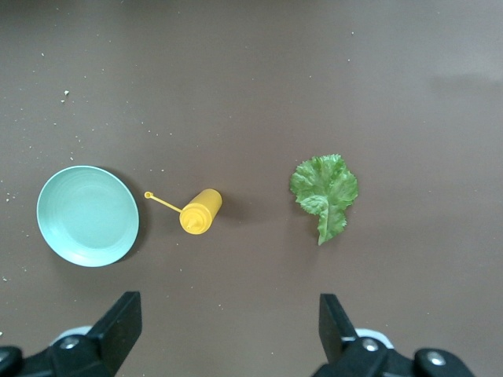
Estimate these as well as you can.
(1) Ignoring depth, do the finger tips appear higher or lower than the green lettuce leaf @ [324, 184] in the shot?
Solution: lower
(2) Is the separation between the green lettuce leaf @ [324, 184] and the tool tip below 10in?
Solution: no
